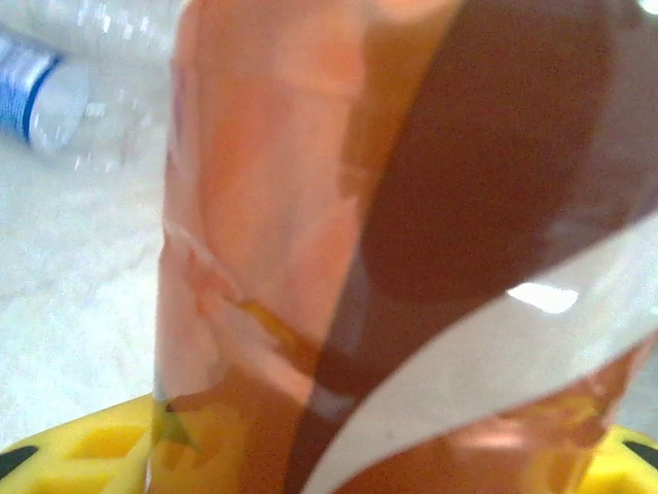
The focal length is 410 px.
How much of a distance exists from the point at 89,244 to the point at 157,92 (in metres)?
0.118

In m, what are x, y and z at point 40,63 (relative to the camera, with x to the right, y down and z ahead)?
(-0.153, -0.100, 0.216)

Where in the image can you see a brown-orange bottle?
(391, 226)

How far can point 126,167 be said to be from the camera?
0.901 feet

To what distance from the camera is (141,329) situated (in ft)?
0.867

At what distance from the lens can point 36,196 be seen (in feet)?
0.836

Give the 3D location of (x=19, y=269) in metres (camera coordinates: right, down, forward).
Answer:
(-0.188, 0.013, 0.246)

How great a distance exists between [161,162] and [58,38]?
106 millimetres

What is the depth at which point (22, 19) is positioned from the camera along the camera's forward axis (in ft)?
0.871

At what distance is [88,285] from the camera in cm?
25.8

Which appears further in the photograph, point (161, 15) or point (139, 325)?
point (161, 15)

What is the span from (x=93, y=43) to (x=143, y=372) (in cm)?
22.8

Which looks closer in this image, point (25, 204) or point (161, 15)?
point (25, 204)

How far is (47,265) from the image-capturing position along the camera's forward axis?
252 millimetres

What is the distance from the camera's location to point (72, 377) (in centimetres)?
24.8

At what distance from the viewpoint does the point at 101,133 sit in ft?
0.892
